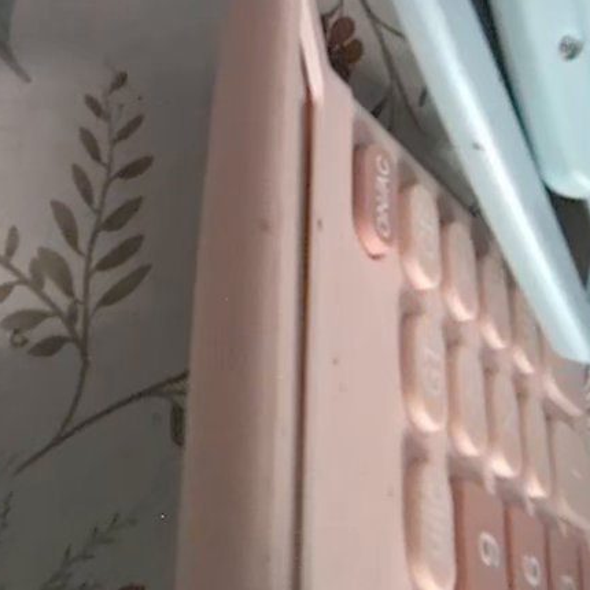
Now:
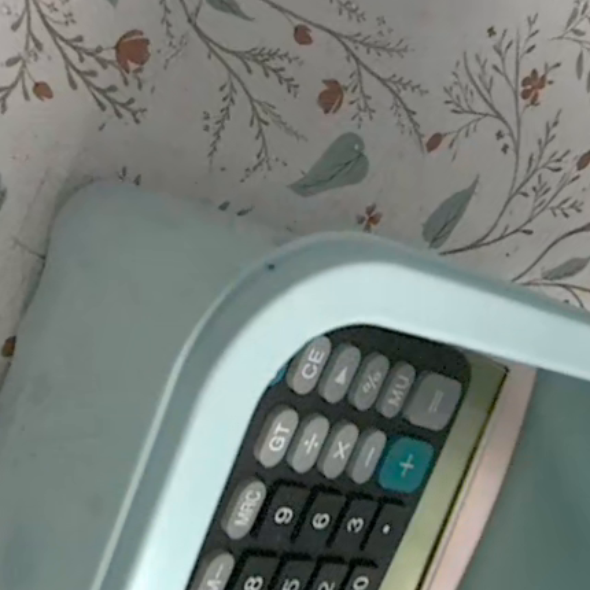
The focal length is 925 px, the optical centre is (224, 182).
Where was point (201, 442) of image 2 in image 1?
out of view
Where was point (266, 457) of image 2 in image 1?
out of view
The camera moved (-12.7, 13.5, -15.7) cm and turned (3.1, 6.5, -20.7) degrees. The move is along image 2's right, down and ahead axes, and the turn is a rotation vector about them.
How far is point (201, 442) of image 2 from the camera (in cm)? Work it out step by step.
In image 1: out of view, so can't triangulate
Depth by eye ≈ 15.4 cm
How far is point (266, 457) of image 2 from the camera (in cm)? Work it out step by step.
In image 1: out of view, so can't triangulate
Depth by eye ≈ 25.7 cm
